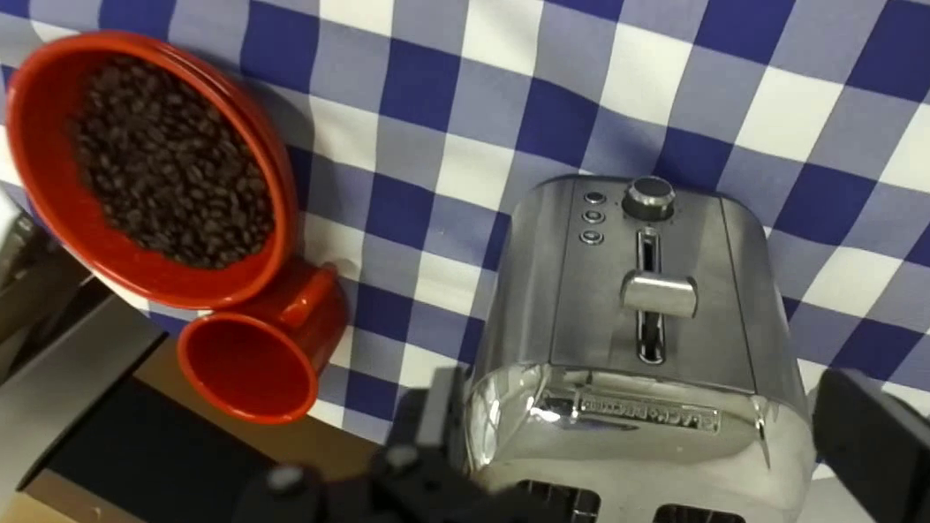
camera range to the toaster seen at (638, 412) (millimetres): 250
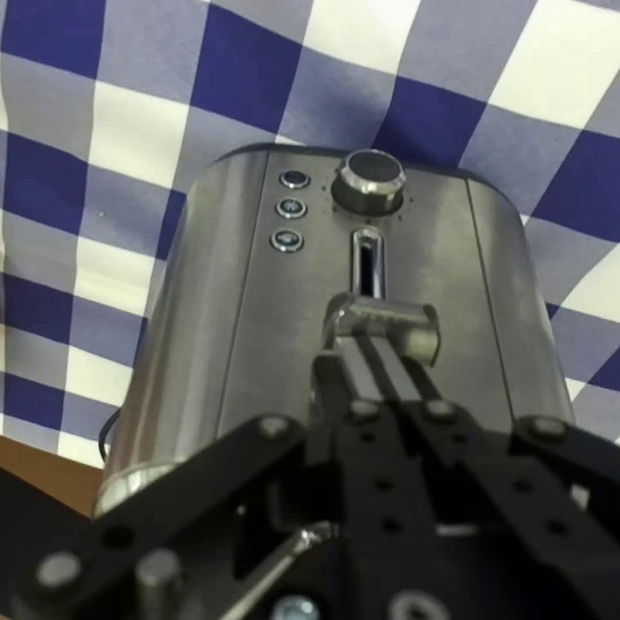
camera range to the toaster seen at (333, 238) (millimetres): 218
